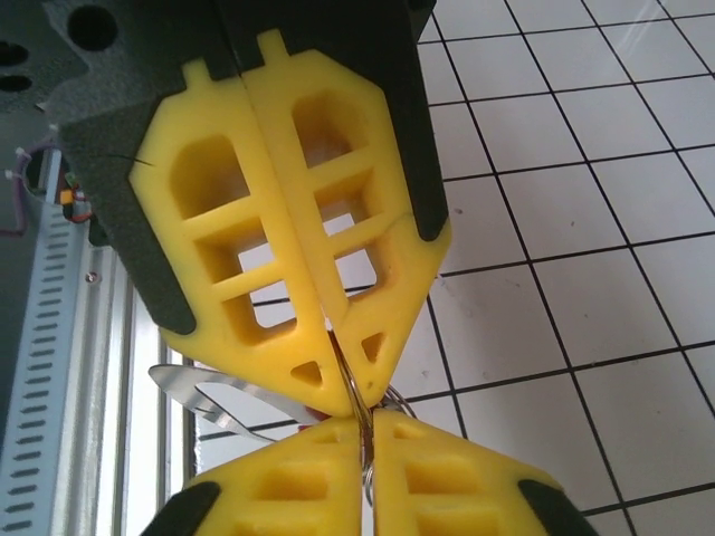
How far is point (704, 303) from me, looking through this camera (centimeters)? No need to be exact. 39 centimeters
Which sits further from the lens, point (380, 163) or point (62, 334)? Point (62, 334)
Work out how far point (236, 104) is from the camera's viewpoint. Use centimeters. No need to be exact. 6 centimeters
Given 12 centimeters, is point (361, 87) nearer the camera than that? Yes
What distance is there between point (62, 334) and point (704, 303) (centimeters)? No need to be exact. 55 centimeters
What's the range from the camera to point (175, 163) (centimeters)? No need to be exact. 6 centimeters
